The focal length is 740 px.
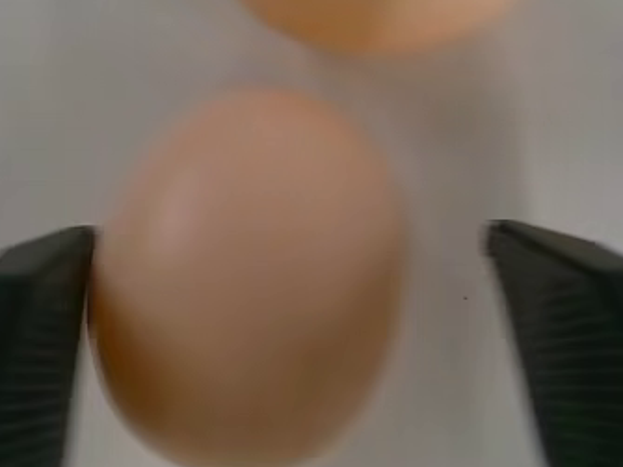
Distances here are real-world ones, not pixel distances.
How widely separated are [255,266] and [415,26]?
0.050m

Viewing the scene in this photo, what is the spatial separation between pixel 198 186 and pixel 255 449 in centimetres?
3.1

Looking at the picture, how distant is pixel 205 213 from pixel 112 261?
0.047 feet

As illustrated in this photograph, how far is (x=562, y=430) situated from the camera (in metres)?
0.084

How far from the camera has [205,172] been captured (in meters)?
0.085

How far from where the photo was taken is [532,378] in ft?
0.297

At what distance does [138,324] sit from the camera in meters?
0.084

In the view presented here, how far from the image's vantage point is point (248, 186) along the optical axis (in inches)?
3.28

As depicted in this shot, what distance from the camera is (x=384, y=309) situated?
3.51 inches

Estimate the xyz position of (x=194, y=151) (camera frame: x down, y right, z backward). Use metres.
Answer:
(-0.010, -0.014, -0.088)

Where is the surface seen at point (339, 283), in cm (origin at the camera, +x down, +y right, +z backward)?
(0.6, 0.3, -8.4)

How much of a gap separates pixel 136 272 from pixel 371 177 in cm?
3.0

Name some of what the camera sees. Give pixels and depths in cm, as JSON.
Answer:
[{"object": "smooth tan egg", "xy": [246, 272], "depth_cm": 8.1}]

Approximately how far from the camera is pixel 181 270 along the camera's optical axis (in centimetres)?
8.2

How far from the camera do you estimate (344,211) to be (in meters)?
0.085
